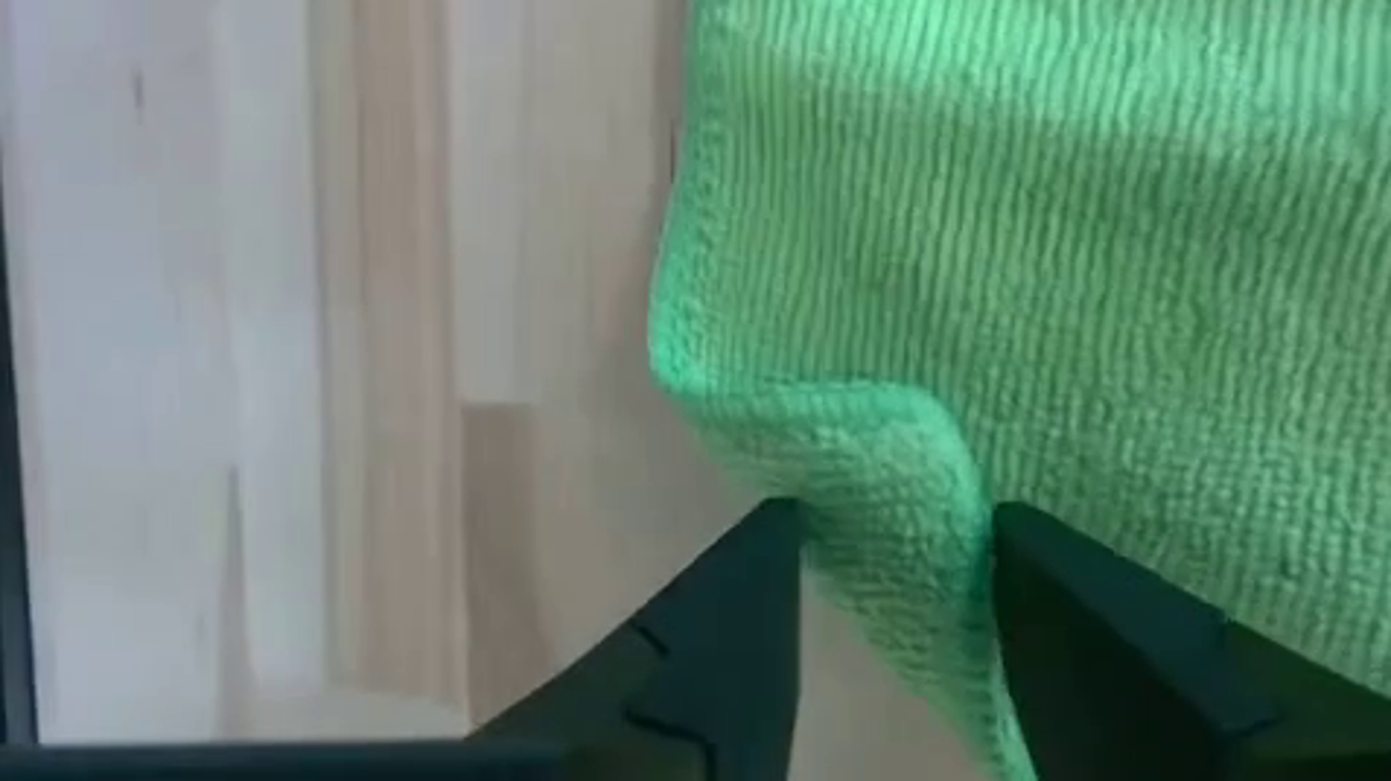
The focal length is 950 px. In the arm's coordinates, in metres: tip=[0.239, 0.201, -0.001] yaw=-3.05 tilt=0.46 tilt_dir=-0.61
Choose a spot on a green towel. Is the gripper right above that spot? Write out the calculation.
Green towel: pixel (1220, 220)
Spot straight below the gripper: (918, 540)
Offset right in the picture ≈ 0.030 m
Offset up in the picture ≈ 0.036 m
Picture right, in the arm's axes = (cos(yaw), sin(yaw)) = (cos(-3.05), sin(-3.05)) = (-0.996, -0.091)
Picture up, in the arm's axes = (-sin(yaw), cos(yaw)) = (0.091, -0.996)
Move = offset right × picture right + offset up × picture up = 0.030 × (-0.996, -0.091) + 0.036 × (0.091, -0.996) = (-0.027, -0.039) m
Target = tip + move = (0.239, 0.201) + (-0.027, -0.039) = (0.212, 0.162) m
Distance to move = √((-0.027)² + (-0.039)²) = 0.047 m
Lined up (within 0.02 m)? 0.047 ≥ 0.02, so no
